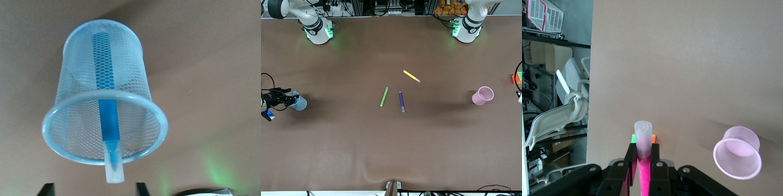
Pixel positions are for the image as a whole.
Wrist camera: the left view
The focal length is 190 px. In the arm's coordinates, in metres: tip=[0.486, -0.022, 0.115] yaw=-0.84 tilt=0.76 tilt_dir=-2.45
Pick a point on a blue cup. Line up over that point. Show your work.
Blue cup: pixel (104, 74)
Where the gripper would land: (96, 164)
Gap right in the image: about 0.008 m
Gap up in the image: about 0.083 m
Image right, in the arm's axes = (cos(yaw), sin(yaw)) = (cos(-0.84), sin(-0.84)) = (0.667, -0.745)
Image up, in the arm's axes = (-sin(yaw), cos(yaw)) = (0.745, 0.667)
Move = gap right * image right + gap up * image up = 0.008 * (0.667, -0.745) + 0.083 * (0.745, 0.667) = (0.067, 0.049) m
Goal = tip + move = (0.486, -0.022) + (0.067, 0.049) = (0.553, 0.027) m
Length of the move = sqrt(0.067^2 + 0.049^2) = 0.083 m
Lined up already (within 0.02 m)? 0.083 >= 0.02, so no
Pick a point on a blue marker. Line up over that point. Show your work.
Blue marker: pixel (106, 106)
Where the gripper would land: (96, 164)
Gap right in the image: about 0.010 m
Gap up in the image: about 0.045 m
Image right, in the arm's axes = (cos(yaw), sin(yaw)) = (cos(-0.84), sin(-0.84)) = (0.667, -0.745)
Image up, in the arm's axes = (-sin(yaw), cos(yaw)) = (0.745, 0.667)
Move = gap right * image right + gap up * image up = 0.010 * (0.667, -0.745) + 0.045 * (0.745, 0.667) = (0.040, 0.023) m
Goal = tip + move = (0.486, -0.022) + (0.040, 0.023) = (0.526, 0.001) m
Length of the move = sqrt(0.040^2 + 0.023^2) = 0.046 m
Lined up already (within 0.02 m)? 0.046 >= 0.02, so no
